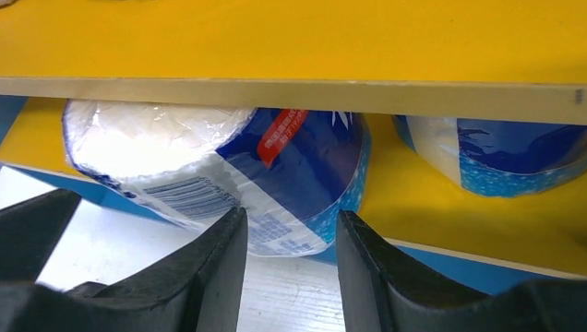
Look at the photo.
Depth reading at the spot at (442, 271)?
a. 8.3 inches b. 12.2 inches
b
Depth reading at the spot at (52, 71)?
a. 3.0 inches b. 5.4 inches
b
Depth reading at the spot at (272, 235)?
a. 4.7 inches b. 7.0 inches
b
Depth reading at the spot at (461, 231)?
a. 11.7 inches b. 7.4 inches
b
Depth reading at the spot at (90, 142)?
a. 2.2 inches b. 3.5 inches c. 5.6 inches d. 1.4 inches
c
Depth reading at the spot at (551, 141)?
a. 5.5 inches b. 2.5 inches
a
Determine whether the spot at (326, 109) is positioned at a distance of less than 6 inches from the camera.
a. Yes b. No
a
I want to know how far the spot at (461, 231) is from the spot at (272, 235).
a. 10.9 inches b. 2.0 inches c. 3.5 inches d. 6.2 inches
c
